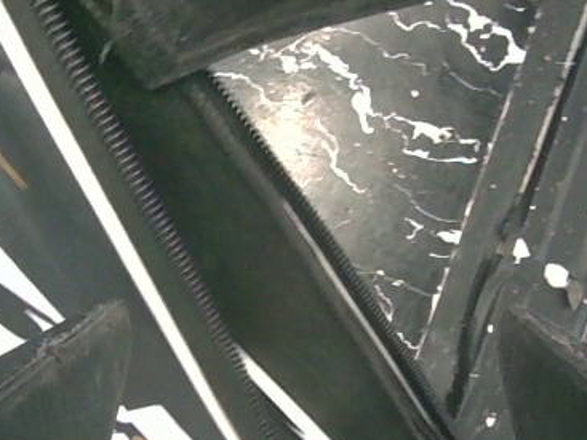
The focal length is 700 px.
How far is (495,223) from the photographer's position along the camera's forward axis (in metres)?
0.379

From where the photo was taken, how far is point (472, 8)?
0.365m

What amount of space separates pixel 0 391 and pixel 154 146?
0.069m

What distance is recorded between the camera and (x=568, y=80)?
15.33 inches

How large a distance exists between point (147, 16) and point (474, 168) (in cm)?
27.1

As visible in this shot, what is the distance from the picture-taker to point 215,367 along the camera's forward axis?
0.154 m

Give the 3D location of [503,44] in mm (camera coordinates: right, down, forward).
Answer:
(113, -95, 372)

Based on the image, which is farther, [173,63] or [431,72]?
[431,72]

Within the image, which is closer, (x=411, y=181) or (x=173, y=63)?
(x=173, y=63)

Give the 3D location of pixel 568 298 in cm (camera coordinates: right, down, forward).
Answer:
(15.9, 4.5, 39.1)

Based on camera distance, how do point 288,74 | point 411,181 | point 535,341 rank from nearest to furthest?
point 535,341, point 288,74, point 411,181

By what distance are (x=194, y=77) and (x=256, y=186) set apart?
26mm

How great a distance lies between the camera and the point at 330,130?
342 mm

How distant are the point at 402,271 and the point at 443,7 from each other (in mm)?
139

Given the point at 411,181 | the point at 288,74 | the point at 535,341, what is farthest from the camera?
the point at 411,181

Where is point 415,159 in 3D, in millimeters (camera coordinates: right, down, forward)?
(63, -31, 358)

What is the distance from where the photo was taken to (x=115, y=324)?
0.466 feet

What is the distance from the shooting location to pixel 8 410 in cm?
9.5

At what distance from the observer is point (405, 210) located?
357 mm

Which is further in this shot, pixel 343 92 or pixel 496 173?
pixel 496 173

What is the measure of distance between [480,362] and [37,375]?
31.5 centimetres

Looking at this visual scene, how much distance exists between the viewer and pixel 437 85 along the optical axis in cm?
36.0

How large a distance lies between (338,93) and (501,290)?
144 millimetres
